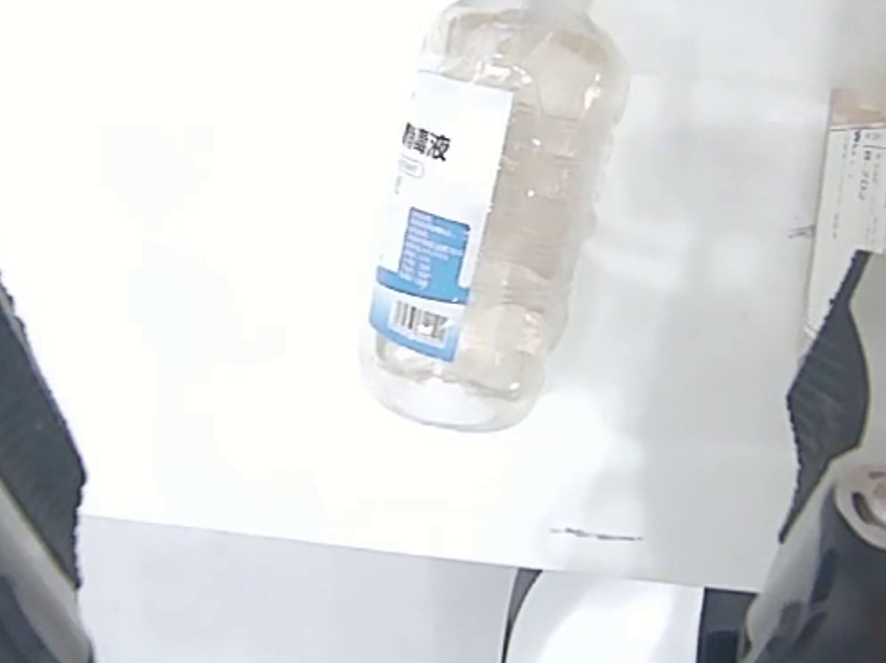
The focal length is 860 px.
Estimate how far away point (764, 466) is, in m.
0.336
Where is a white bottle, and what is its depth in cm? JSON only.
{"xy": [520, 88], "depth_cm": 27.7}
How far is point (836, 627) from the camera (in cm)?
7.4
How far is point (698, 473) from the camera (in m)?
0.340
